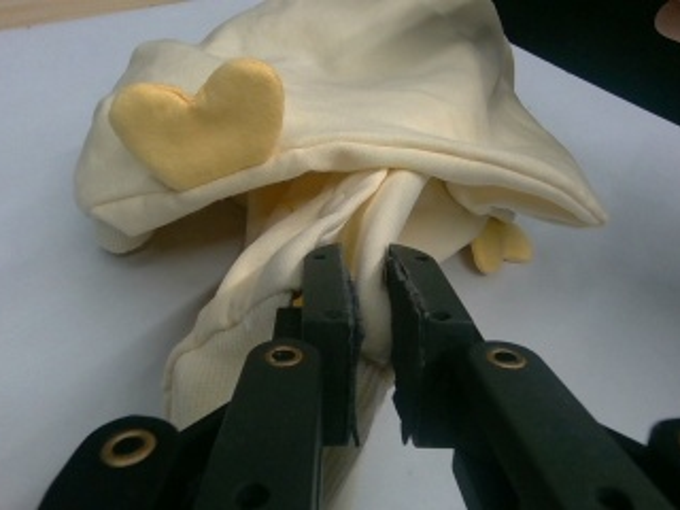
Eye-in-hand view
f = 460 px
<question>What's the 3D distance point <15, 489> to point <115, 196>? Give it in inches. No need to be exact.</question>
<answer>Roughly 4 inches</answer>
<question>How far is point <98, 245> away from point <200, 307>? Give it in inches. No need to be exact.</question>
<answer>Roughly 2 inches</answer>
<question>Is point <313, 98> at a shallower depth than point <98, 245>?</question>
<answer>Yes</answer>
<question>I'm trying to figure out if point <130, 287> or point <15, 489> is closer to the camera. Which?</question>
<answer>Point <15, 489></answer>
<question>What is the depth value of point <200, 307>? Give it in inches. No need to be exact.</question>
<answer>Roughly 7 inches</answer>
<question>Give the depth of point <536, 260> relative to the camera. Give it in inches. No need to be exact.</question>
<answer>Roughly 10 inches</answer>
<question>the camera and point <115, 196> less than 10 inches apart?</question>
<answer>Yes</answer>
